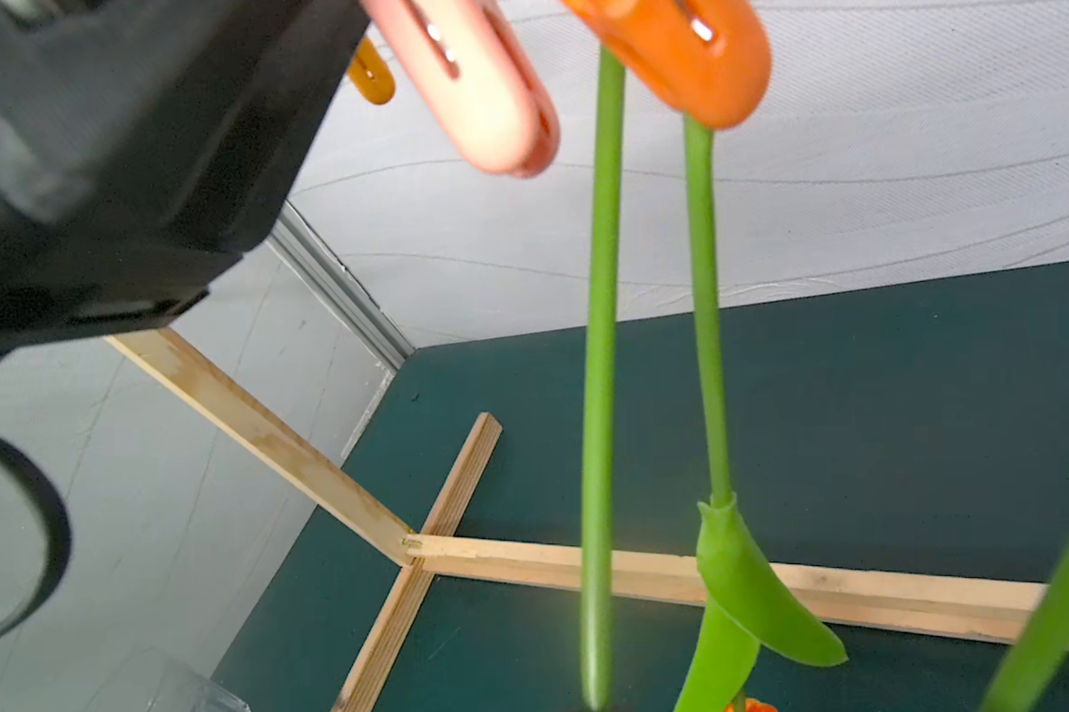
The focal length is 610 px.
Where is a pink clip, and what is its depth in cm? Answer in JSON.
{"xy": [456, 54], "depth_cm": 9.0}
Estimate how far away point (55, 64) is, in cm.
7.0
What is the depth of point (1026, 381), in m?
0.377
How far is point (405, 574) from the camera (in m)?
0.475
